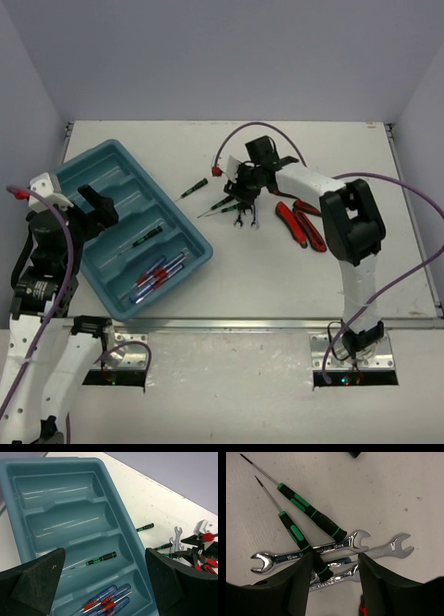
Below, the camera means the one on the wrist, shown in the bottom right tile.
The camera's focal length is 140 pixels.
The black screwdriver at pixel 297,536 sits 169 mm from the camera.
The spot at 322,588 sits 204 mm from the camera.
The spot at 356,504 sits 194 mm from the camera.
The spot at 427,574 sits 248 mm from the camera.
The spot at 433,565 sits 248 mm from the camera.
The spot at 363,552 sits 207 mm from the camera.
